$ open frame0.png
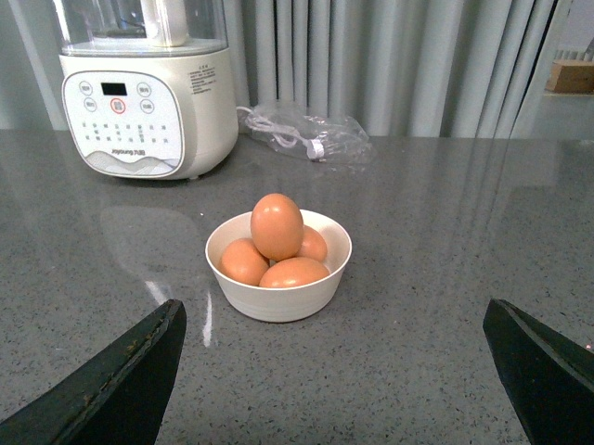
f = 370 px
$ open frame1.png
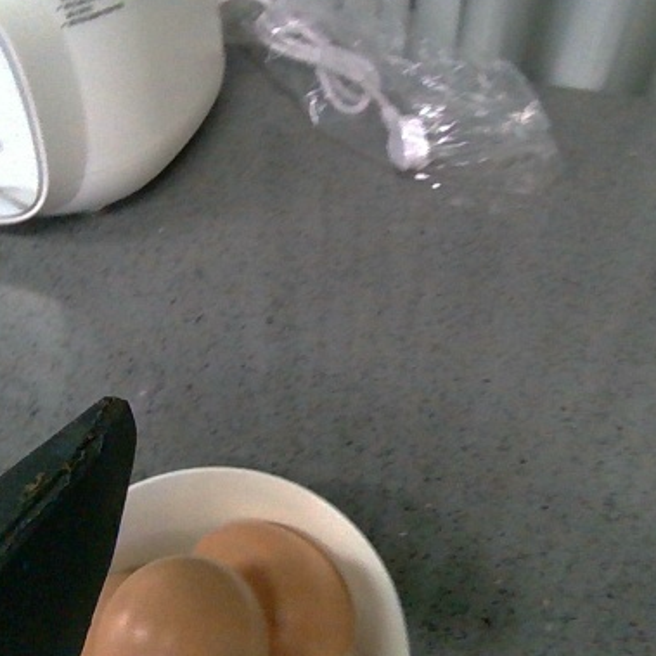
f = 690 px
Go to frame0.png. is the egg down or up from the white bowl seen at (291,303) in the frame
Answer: Up.
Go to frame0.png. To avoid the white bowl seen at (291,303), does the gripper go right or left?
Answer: Right.
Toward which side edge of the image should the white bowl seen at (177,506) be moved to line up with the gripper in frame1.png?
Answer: Right.
